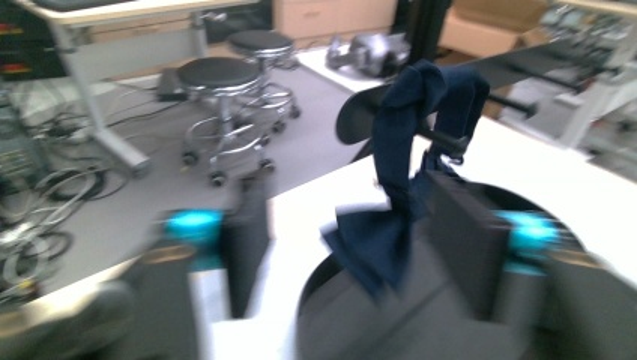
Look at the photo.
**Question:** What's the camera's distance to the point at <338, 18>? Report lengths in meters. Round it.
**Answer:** Approximately 2.96 meters.

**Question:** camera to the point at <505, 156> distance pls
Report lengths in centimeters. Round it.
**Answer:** Looks like 48 centimeters.

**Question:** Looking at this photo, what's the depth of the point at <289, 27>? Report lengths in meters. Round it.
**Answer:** It's about 2.68 meters away.

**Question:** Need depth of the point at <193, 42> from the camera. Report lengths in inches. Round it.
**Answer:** Around 66 inches.

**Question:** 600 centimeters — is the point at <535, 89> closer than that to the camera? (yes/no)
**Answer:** Yes

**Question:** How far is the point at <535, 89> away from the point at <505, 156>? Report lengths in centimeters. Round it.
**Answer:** Just about 260 centimeters.

